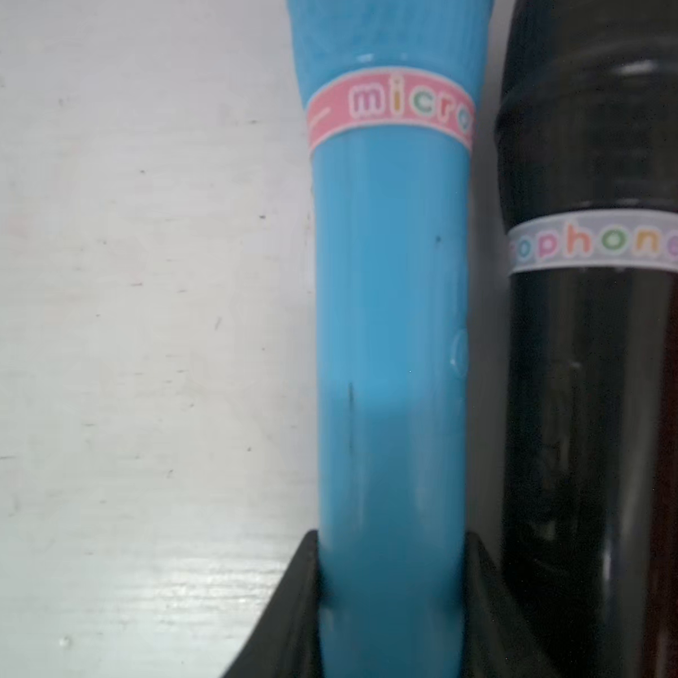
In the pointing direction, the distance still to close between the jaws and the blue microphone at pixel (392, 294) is 1.0 centimeters.
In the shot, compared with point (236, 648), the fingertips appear higher.
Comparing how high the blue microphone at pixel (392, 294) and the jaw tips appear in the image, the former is higher.
